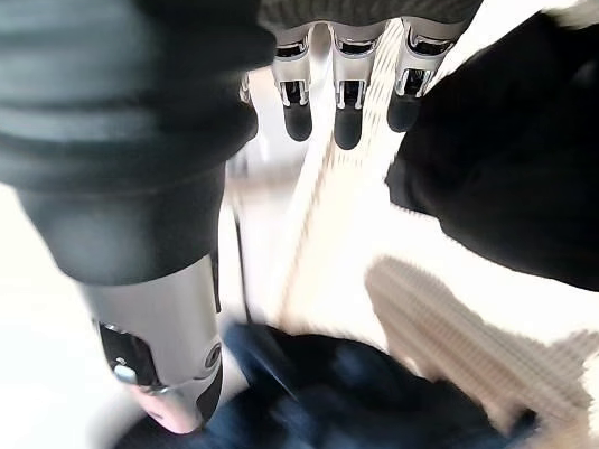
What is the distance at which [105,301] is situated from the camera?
0.07 m

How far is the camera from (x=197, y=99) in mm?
54

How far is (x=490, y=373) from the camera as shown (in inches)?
11.03

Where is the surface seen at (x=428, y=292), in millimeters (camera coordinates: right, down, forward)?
(113, 60, 308)

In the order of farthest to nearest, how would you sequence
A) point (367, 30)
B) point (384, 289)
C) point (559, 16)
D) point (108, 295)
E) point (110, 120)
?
point (384, 289) > point (559, 16) > point (367, 30) > point (108, 295) > point (110, 120)

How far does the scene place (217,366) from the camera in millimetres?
99

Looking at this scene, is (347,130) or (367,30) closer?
(367,30)

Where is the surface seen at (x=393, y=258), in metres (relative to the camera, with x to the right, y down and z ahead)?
(0.086, 0.031, 0.321)

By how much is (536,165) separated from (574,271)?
2.16 inches

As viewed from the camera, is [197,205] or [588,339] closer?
[197,205]

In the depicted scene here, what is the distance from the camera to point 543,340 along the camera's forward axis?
0.25 m

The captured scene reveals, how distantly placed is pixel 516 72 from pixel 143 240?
0.18 metres

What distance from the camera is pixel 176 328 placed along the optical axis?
0.08 m

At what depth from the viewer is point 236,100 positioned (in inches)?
2.37

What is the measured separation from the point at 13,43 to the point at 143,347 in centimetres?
6.3

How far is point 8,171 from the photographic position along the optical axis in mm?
52

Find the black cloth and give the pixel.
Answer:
(543, 181)

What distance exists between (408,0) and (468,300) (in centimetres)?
26.5
